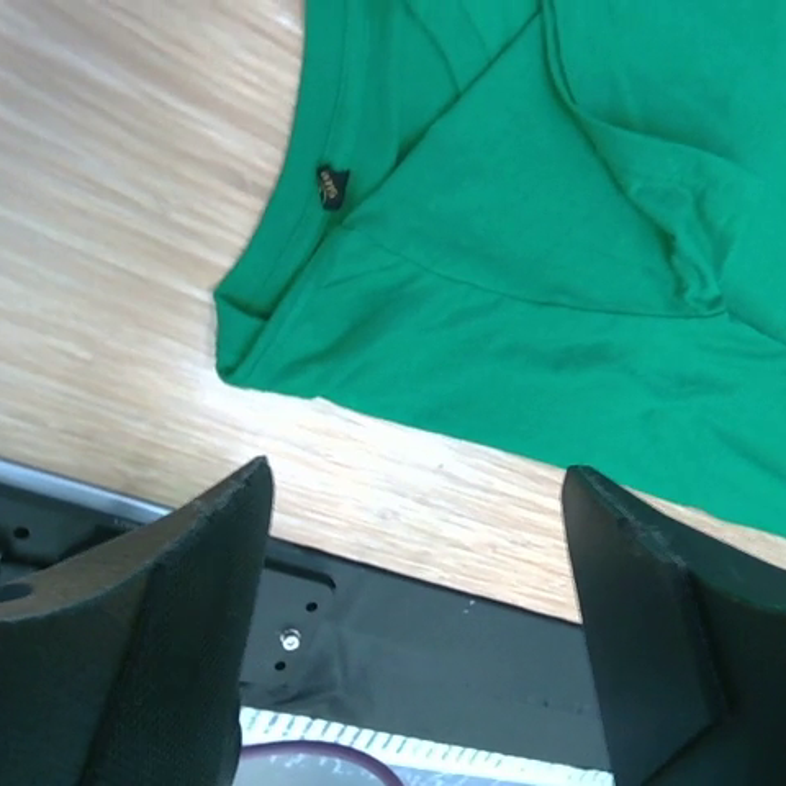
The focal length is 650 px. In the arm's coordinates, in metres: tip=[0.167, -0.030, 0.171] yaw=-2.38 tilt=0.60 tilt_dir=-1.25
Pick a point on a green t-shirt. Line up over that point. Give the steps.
Green t-shirt: pixel (641, 238)
Spot straight below the gripper: (327, 323)
Offset right in the picture ~ 0.160 m
Offset up in the picture ~ 0.034 m
Picture right, in the arm's axes = (cos(yaw), sin(yaw)) = (cos(-2.38), sin(-2.38)) = (-0.724, -0.690)
Picture up, in the arm's axes = (-sin(yaw), cos(yaw)) = (0.690, -0.724)
Move = offset right * picture right + offset up * picture up = 0.160 * (-0.724, -0.690) + 0.034 * (0.690, -0.724) = (-0.092, -0.135) m
Goal = tip + move = (0.167, -0.030) + (-0.092, -0.135) = (0.075, -0.165) m
Distance to move = sqrt((-0.092)**2 + (-0.135)**2) = 0.163 m
Lined up already (within 0.02 m)? 0.163 >= 0.02, so no
